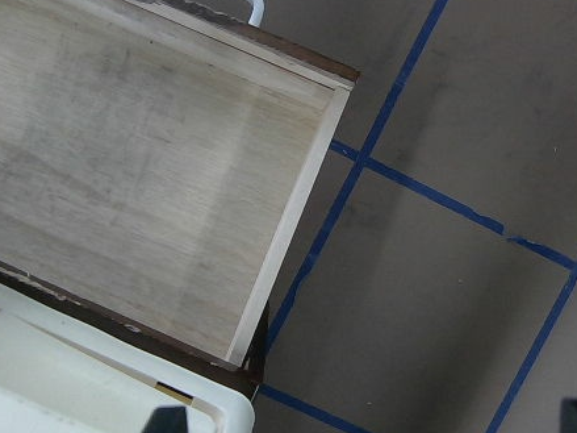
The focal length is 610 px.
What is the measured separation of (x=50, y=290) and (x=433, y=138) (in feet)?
1.17

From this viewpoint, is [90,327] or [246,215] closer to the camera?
[90,327]

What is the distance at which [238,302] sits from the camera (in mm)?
451

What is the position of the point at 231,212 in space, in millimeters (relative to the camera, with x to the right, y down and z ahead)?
(-41, -3, 446)

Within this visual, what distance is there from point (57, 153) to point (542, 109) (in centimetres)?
42.5

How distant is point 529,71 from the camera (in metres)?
0.55

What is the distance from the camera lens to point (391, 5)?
0.55 meters

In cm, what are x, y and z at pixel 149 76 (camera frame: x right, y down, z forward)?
(-10.1, -10.1, 44.4)

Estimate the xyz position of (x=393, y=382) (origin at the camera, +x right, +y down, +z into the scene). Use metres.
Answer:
(0.102, 0.160, 0.592)

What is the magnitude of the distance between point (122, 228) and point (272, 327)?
0.648 ft

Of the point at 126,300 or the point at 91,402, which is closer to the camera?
the point at 91,402

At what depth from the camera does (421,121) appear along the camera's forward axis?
1.837 feet

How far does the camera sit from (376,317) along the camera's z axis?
0.58 meters

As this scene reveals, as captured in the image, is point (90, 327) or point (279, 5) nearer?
point (90, 327)

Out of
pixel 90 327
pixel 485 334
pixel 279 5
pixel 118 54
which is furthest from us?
pixel 485 334

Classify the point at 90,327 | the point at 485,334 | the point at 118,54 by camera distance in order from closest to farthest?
the point at 90,327
the point at 118,54
the point at 485,334

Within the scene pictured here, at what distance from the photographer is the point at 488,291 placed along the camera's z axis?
580mm

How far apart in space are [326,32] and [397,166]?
14.1 cm

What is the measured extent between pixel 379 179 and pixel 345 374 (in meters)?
0.19

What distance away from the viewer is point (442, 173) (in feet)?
1.86

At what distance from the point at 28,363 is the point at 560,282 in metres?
0.48

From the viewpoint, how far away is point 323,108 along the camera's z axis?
0.43 m

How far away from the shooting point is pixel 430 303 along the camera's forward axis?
582mm
